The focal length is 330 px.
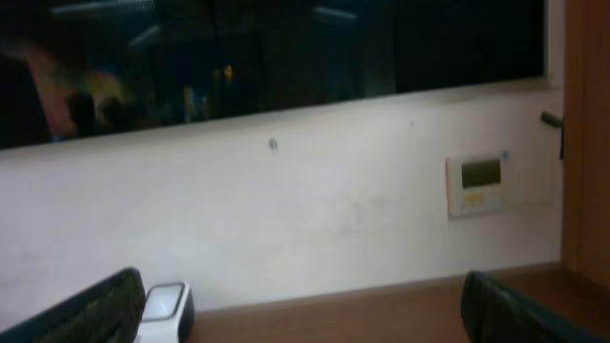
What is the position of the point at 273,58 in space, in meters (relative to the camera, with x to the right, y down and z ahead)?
(-0.060, -0.214, 0.615)

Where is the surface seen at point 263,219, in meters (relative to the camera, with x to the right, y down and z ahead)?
(-0.086, 0.099, 0.670)

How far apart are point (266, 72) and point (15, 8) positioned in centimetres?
46.7

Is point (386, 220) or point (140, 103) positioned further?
point (386, 220)

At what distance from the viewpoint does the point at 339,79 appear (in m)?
0.63

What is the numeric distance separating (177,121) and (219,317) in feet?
1.33

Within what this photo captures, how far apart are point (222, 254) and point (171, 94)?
1.112ft

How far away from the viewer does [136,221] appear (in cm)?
66.0

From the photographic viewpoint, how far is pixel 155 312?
23.22 inches

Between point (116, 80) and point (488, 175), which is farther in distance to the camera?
point (488, 175)

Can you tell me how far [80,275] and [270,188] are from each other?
17.38 inches

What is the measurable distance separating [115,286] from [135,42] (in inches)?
25.27

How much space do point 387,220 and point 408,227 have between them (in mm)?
48

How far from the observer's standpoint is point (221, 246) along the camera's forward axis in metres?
0.68

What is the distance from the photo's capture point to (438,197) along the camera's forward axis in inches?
26.63

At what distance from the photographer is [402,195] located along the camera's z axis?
0.67 metres

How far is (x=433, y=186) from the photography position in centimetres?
67.1

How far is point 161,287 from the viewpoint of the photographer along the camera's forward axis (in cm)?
64.1

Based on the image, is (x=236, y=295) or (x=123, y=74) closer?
(x=123, y=74)

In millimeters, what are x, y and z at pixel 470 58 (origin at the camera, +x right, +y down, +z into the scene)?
(320, -218, 628)

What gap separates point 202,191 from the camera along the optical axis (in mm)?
654
